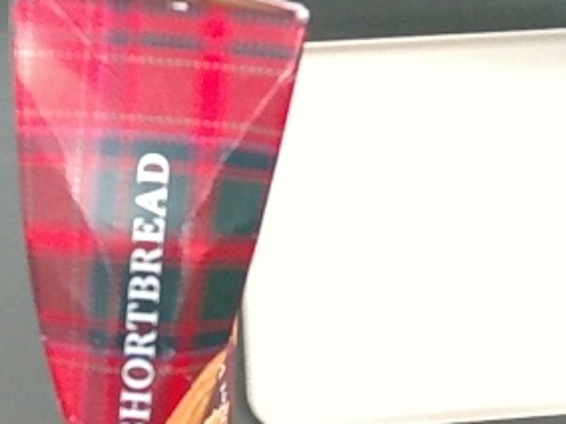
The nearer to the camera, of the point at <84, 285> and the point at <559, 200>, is the point at <84, 285>.
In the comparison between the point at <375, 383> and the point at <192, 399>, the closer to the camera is the point at <192, 399>.
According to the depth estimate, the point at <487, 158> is 56 cm from the camera.
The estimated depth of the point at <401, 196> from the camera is 55 cm.
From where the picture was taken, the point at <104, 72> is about 10 cm away.
